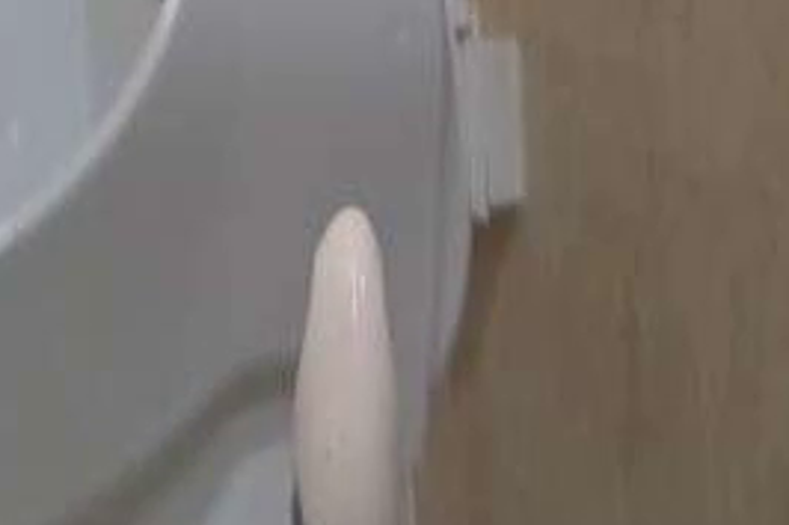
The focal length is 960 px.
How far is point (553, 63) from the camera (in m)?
0.65
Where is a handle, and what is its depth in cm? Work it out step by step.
Location: (348, 473)
Edges: (298, 482), (401, 474)
Size in the image = √((401 − 298)² + (482 − 474)²) = 103 px
Real size ≈ 2.0 cm
Depth = focal length × real size ÷ size in the image = 960 × 2.0 ÷ 103 = 18.6 cm
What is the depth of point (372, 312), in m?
0.19
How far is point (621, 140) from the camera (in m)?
0.62
